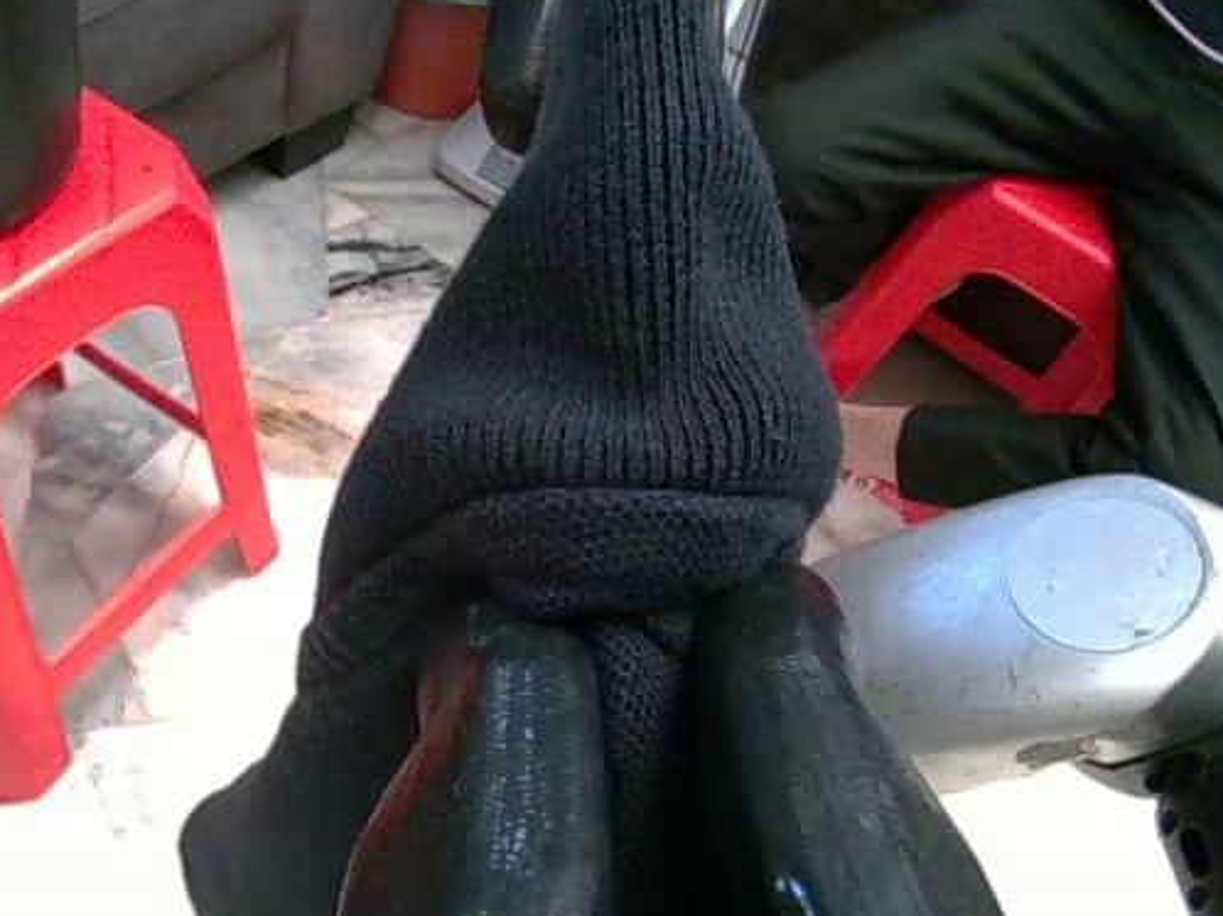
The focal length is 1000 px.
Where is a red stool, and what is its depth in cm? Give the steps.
Location: (1040, 236)
Endpoints: (855, 289), (1113, 299)
Size in the image = sqrt((1113 - 855)^2 + (299 - 289)^2) = 258 px
Physical size ≈ 23.2 cm
Distance from the camera = focal length * physical size / size in the image = 1000 * 23.2 / 258 = 89.9 cm
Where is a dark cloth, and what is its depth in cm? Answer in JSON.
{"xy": [1054, 79], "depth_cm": 83.4}
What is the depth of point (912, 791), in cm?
6.2
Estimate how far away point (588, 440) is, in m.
0.08
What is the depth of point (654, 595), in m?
0.08
